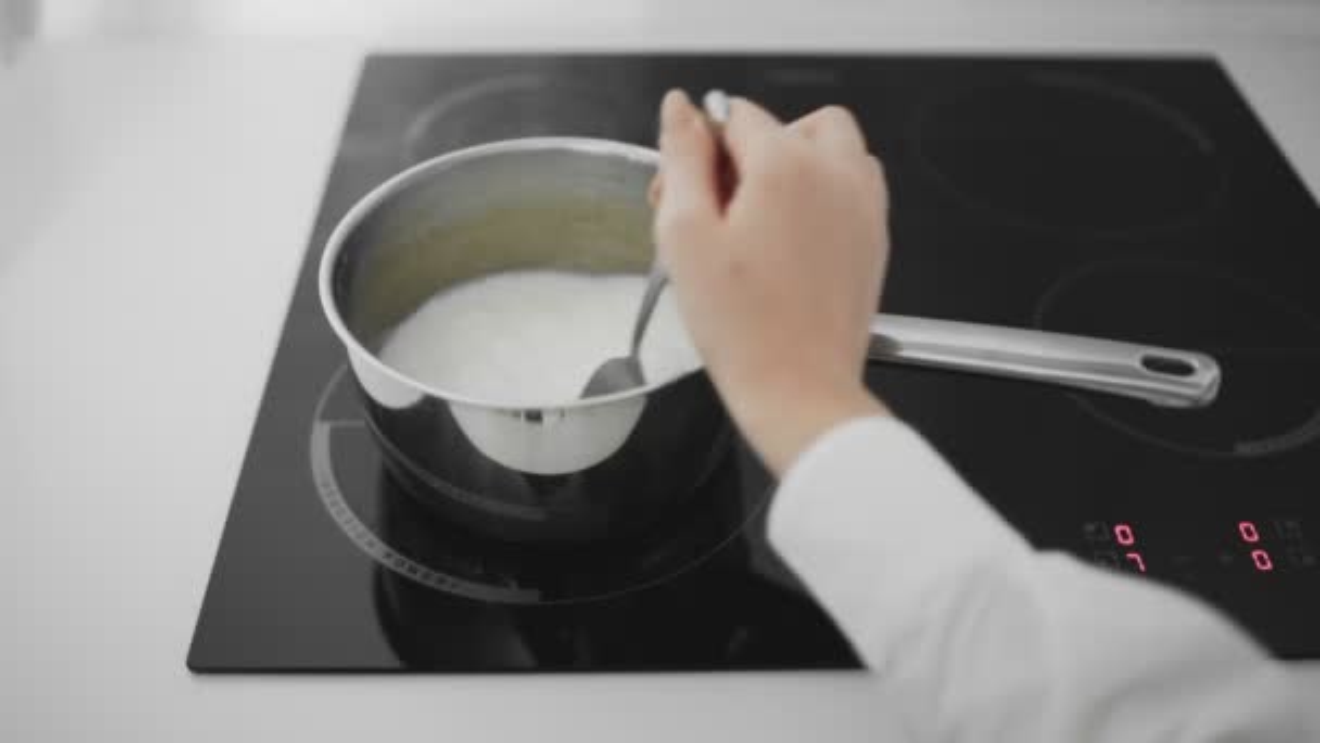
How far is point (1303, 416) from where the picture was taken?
68.0 cm

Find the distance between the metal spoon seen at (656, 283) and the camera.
63.2 cm

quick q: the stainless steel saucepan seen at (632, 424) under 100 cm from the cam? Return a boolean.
True

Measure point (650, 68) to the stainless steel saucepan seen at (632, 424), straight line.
35.5 cm

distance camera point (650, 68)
88.2 cm

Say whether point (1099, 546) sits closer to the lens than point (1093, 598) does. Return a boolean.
False

